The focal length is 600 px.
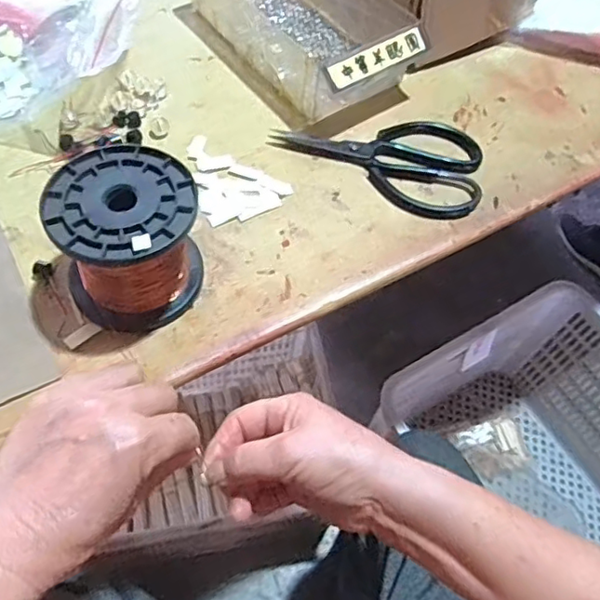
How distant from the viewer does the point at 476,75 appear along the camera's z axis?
0.615 m

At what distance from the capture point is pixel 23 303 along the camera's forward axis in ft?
1.390

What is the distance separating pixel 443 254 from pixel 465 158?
0.365 feet

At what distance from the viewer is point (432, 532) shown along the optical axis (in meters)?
0.344

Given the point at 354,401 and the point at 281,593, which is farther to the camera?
the point at 354,401

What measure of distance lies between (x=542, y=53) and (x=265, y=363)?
678mm

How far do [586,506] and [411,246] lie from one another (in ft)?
2.906

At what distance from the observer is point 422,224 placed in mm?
498

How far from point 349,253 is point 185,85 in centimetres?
24.3

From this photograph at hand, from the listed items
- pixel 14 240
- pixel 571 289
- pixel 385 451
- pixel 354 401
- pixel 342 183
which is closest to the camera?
pixel 385 451

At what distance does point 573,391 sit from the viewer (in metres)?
1.130

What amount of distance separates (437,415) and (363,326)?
0.745ft

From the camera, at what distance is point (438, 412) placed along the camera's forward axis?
1.209 meters

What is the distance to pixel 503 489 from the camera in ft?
3.718

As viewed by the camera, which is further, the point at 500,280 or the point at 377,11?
the point at 500,280

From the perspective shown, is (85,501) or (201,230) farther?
(201,230)

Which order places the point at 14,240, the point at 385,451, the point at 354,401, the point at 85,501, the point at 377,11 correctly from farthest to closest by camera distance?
the point at 354,401
the point at 377,11
the point at 14,240
the point at 385,451
the point at 85,501

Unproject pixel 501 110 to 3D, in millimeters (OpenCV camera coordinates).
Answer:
(201, -189, 585)

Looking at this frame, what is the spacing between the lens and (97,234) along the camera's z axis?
0.358 metres

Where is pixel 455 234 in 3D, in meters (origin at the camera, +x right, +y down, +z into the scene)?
(0.129, -0.055, 0.494)

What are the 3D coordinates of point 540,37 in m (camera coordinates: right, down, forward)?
(0.264, -0.288, 0.641)

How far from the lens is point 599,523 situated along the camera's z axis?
1.124m

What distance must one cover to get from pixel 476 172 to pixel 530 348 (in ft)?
2.406
